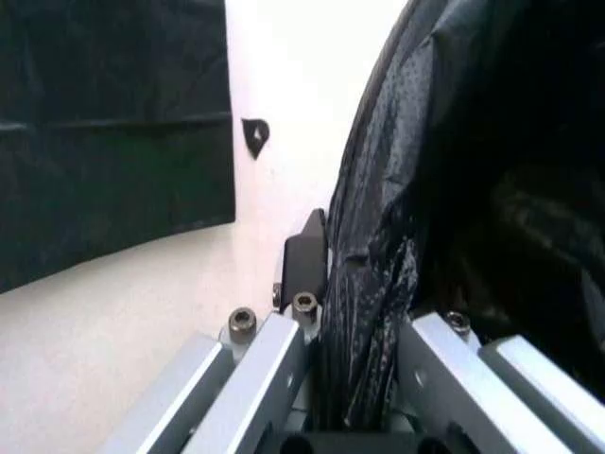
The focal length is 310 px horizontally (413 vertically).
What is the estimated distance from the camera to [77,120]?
0.31 metres

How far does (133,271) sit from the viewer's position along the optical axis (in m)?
0.41

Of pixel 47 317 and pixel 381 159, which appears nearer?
pixel 381 159

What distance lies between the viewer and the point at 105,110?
1.063 ft

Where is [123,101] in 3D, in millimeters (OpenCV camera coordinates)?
(-194, -104, 333)

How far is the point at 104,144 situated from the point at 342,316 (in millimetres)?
345

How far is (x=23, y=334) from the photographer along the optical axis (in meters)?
0.35

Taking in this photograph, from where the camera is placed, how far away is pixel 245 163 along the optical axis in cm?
48.6

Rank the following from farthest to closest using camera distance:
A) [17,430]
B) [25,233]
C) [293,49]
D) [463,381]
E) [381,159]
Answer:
1. [293,49]
2. [17,430]
3. [25,233]
4. [381,159]
5. [463,381]

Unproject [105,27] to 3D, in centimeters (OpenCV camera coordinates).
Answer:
(-19.7, -15.1, 30.6)

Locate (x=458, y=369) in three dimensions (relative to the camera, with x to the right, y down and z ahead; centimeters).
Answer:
(3.6, 2.4, 7.0)

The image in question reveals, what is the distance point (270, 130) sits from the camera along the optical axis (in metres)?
0.50

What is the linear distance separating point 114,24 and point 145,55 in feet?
0.11

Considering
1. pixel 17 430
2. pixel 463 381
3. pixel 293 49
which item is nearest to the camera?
pixel 463 381

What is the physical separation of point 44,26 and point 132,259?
0.21 meters

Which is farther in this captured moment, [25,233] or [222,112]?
[222,112]

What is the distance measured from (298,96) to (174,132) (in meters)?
0.22

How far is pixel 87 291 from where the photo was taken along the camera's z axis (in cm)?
38.2

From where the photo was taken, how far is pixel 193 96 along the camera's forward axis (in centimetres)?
38.1

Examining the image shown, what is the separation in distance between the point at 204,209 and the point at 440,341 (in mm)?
392

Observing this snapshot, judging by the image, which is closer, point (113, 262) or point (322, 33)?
point (113, 262)

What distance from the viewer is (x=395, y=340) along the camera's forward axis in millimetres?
87

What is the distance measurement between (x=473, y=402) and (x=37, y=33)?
1.242 feet
